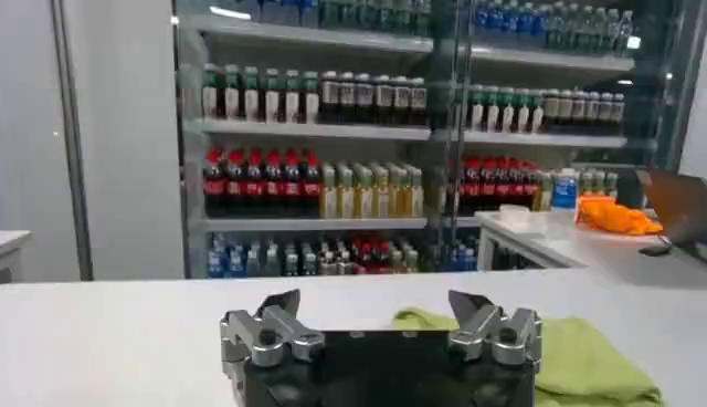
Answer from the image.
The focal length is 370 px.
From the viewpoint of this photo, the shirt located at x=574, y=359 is 1.5 feet away.
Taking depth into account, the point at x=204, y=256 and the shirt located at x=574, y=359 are 4.2 feet apart.
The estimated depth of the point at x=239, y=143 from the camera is 5.3 feet.
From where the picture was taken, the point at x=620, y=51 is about 5.4 feet away.
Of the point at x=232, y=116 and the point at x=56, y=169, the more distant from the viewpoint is the point at x=56, y=169.
